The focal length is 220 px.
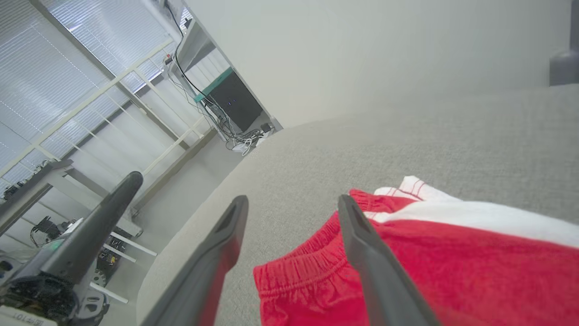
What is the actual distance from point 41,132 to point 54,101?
33.8 centimetres

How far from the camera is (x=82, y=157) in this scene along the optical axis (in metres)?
2.31

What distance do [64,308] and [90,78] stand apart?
9.845 ft

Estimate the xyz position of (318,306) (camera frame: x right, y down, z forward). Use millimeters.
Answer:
(16, 69, 122)

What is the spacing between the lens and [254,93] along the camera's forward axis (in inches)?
42.16

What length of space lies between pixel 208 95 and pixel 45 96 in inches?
68.57

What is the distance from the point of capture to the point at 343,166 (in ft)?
0.93

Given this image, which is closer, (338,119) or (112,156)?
(338,119)

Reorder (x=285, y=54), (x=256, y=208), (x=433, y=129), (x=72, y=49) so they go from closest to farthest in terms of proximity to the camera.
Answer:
(x=433, y=129) < (x=256, y=208) < (x=285, y=54) < (x=72, y=49)

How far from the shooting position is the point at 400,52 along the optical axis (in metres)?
0.55

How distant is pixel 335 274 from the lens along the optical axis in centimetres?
13.3

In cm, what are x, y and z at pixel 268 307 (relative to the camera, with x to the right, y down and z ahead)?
(-1.1, 7.2, 12.6)

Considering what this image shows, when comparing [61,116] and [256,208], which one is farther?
[61,116]

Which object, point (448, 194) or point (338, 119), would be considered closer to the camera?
point (448, 194)

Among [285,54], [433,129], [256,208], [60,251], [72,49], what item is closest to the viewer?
[60,251]

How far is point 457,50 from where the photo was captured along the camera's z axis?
0.47 m

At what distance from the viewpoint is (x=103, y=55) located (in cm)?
220.3

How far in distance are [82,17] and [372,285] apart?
3.28 meters

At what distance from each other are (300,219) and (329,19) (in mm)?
593

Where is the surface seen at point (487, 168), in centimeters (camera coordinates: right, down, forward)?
(15.7, -1.0, 17.1)

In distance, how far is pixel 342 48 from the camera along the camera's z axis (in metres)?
0.63

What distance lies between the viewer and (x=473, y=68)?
1.551 ft

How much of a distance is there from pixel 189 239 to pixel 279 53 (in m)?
0.70
